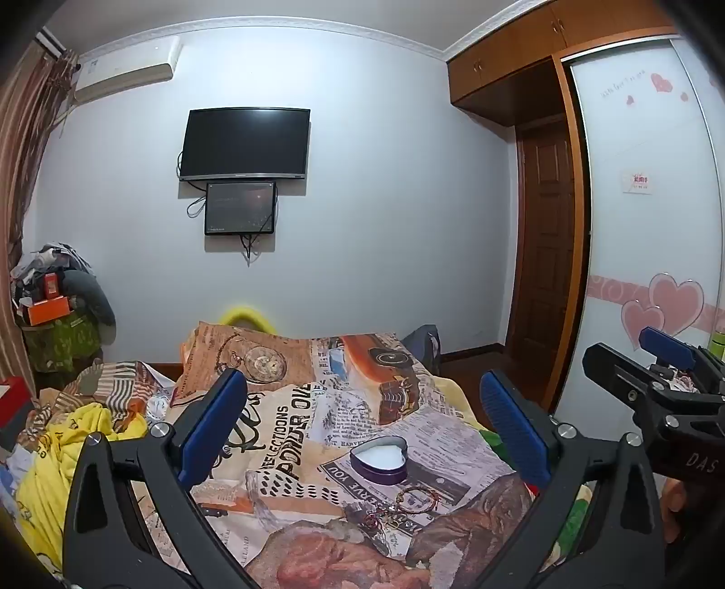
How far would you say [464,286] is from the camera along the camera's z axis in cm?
203.3

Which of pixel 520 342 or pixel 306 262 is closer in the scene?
pixel 306 262

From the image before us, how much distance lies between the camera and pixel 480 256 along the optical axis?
203.8cm

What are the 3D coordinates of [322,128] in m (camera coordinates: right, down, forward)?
(-0.249, -0.983, 1.462)

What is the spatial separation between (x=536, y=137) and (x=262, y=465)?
2.552 metres

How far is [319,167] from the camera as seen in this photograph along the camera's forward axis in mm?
1509

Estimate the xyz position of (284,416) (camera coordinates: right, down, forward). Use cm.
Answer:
(-16.3, 25.5, 51.6)

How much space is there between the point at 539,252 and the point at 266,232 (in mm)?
1936

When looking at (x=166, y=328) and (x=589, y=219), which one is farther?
(x=166, y=328)

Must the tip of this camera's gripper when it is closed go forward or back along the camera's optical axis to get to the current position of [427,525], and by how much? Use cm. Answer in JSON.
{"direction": "forward", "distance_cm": 13.3}

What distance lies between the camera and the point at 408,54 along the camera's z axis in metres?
1.521

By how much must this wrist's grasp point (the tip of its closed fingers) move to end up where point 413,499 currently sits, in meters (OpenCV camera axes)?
(0.073, 0.272, 0.193)

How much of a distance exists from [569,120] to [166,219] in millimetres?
2179

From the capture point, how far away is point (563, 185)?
154.9 centimetres

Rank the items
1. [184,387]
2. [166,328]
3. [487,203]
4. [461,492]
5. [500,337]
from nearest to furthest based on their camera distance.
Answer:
[461,492] < [184,387] < [166,328] < [487,203] < [500,337]

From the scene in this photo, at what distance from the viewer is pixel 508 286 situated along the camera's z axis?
217.1 centimetres

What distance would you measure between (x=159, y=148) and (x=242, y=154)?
563 millimetres

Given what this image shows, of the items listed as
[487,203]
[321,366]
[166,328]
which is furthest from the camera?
[487,203]

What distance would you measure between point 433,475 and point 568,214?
6.516 feet

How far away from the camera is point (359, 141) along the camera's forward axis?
1554mm

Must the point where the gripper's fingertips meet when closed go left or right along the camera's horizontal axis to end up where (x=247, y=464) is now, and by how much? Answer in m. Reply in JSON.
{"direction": "left", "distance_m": 0.188}

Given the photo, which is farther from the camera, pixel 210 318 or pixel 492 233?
pixel 492 233

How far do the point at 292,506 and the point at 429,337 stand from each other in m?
1.511

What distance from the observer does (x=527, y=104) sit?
141.2cm

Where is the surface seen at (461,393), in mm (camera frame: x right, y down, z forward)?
(288, 300, 748)

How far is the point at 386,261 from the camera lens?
69.58 inches

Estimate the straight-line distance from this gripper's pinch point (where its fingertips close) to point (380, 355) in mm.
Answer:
838
